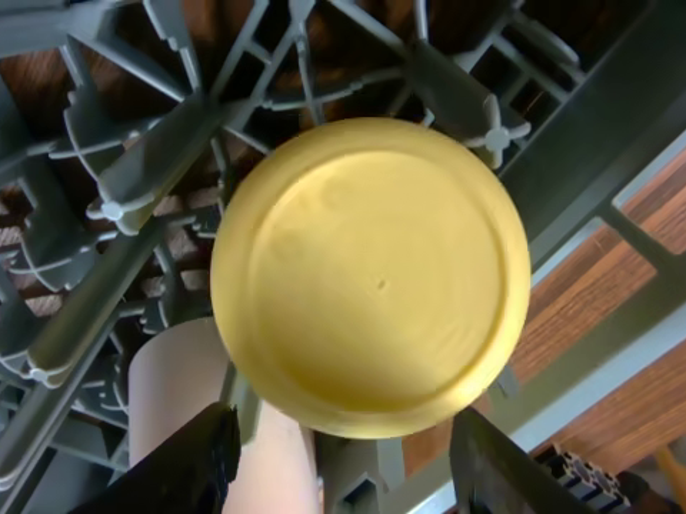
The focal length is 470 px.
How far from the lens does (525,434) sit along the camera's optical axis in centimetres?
11.4

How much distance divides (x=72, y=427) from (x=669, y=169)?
32.2 centimetres

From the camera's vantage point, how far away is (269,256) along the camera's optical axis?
8.2 centimetres

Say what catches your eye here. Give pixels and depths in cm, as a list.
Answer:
- pink cup [187,386]: 16.2 cm
- yellow cup [373,271]: 8.3 cm

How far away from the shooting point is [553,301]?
8.85 inches

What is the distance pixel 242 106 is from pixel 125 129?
42 mm

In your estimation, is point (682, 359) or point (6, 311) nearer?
point (6, 311)

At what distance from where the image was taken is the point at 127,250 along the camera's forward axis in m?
0.164

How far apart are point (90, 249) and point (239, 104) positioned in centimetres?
8.9

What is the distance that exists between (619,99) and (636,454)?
248 millimetres

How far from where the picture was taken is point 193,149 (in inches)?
5.14

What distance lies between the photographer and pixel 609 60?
154 millimetres

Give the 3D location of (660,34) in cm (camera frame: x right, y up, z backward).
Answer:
(9.8, 6.9, -14.3)

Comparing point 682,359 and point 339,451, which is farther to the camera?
point 682,359

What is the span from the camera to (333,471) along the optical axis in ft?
0.562

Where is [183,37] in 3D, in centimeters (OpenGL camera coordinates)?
(-5.1, 7.0, -14.6)

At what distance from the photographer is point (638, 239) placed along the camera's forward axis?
0.118m

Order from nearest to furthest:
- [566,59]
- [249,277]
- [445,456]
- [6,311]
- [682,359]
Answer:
[249,277]
[445,456]
[566,59]
[6,311]
[682,359]
